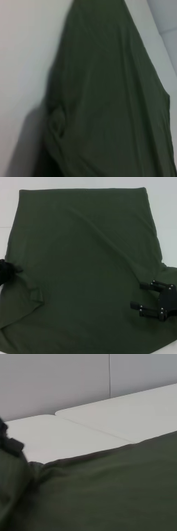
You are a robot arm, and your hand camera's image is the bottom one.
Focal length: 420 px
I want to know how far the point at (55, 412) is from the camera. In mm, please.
939
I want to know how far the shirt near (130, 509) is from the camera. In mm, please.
457
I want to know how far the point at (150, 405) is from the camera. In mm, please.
913
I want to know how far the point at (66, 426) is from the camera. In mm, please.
802
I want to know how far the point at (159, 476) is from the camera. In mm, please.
538
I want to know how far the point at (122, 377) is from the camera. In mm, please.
1020
